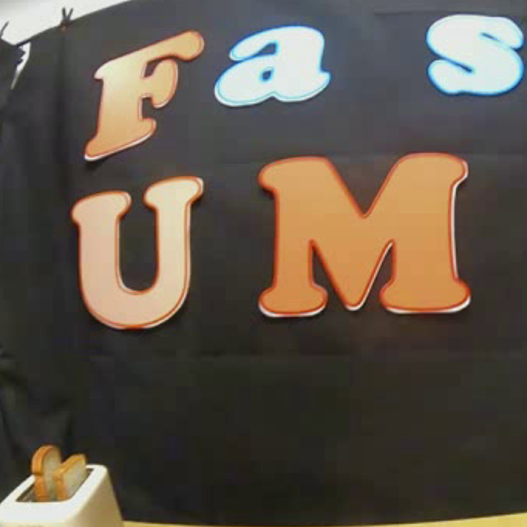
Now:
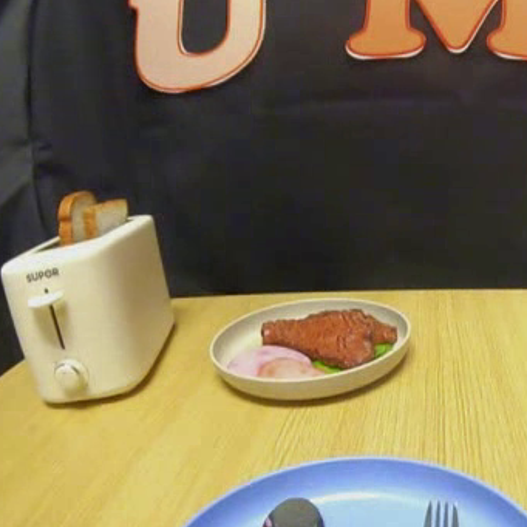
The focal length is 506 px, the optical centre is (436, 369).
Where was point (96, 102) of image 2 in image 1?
[48, 317]
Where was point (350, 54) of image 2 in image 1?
[263, 311]
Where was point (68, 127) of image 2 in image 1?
[25, 340]
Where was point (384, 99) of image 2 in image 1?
[294, 354]
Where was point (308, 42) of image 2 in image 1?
[228, 288]
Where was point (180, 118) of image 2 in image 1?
[122, 351]
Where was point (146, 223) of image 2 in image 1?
[103, 475]
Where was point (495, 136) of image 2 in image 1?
[389, 383]
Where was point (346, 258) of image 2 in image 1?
[272, 488]
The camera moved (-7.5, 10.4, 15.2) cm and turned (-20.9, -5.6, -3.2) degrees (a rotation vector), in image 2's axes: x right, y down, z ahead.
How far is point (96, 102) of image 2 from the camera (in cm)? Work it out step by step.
Match in image 1: (48, 317)
Lens distortion: too large to triangulate
Depth by eye ≈ 63.1 cm
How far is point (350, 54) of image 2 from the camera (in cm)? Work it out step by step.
Match in image 1: (263, 311)
Lens distortion: too large to triangulate
Depth by eye ≈ 59.8 cm
